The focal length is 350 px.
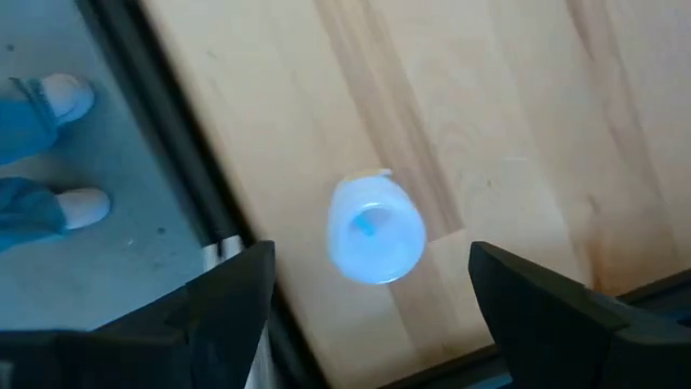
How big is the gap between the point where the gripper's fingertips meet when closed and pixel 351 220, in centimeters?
1.3

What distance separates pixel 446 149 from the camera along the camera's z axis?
0.168 m

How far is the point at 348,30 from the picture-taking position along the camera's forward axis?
6.31 inches

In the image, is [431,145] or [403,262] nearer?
[403,262]

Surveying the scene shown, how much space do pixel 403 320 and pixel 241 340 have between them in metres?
0.123

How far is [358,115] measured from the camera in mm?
166

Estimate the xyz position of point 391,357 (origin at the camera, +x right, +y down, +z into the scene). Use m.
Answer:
(0.025, 0.087, 0.186)

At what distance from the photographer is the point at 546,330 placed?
2.92 inches

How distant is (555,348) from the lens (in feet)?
0.236

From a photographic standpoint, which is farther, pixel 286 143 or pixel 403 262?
pixel 286 143

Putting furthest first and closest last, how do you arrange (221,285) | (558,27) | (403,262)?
(558,27) > (403,262) > (221,285)

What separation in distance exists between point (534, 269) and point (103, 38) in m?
0.195

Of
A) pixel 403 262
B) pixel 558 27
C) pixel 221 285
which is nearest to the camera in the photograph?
pixel 221 285

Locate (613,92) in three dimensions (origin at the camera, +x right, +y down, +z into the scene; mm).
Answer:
(127, -47, 163)

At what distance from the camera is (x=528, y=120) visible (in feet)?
0.543

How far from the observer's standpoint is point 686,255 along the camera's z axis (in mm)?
175

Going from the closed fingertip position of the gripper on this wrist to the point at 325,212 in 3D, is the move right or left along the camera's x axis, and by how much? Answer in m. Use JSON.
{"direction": "left", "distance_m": 0.020}

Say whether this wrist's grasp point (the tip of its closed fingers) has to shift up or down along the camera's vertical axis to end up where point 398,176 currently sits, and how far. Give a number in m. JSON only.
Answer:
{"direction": "up", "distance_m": 0.027}

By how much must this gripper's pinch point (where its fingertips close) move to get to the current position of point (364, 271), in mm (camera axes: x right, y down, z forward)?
(-4, 7, 4)

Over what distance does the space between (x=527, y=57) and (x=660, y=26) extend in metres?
0.060

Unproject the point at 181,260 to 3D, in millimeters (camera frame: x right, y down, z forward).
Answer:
(-327, 137, 705)

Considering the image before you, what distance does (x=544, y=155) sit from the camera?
0.551ft

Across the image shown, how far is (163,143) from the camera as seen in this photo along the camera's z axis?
16.7 cm

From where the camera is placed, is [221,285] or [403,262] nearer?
[221,285]

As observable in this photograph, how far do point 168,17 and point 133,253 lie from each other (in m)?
0.673

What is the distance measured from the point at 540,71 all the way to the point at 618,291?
0.391ft

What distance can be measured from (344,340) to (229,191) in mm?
98
